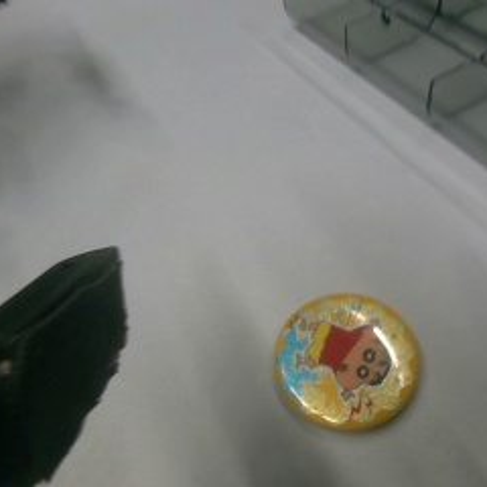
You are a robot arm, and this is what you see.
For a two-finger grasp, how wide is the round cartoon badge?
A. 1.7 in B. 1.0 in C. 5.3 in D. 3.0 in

A

